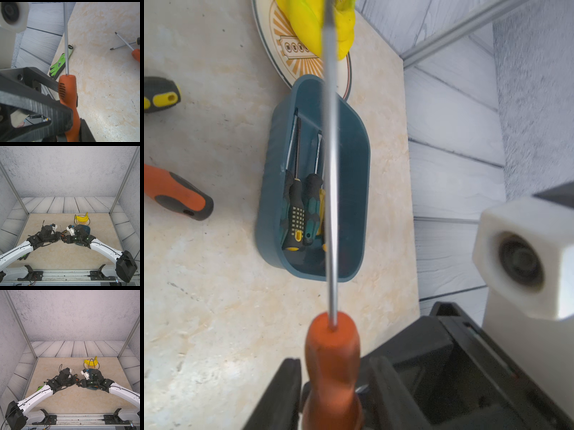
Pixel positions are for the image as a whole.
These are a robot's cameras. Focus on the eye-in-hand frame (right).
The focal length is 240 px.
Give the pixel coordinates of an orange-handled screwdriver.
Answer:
(331, 357)

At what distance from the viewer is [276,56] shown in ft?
1.09

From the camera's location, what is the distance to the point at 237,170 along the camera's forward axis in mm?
277

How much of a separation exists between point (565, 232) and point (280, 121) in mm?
291

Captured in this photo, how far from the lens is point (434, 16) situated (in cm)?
65.5

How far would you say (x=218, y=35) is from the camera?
10.70 inches

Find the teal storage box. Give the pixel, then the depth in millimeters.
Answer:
[363, 148], 405 millimeters

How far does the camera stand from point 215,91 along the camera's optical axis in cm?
26.3

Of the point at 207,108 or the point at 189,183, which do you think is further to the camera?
the point at 207,108

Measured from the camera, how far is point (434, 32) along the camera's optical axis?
697mm

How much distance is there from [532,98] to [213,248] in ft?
2.38

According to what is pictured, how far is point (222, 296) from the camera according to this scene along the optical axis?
9.80 inches

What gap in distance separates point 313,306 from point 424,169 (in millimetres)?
507

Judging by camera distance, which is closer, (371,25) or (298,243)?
(298,243)

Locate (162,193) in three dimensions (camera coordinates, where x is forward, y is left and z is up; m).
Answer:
(0.191, 0.174, 0.018)

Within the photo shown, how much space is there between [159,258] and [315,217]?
0.19 m

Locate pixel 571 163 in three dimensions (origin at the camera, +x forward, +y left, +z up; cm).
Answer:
(59.0, -44.7, 10.2)

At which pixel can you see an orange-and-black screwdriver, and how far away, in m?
(147, 178), 0.184 m

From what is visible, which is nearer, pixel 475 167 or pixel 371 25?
pixel 371 25

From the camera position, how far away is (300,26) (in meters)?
0.34
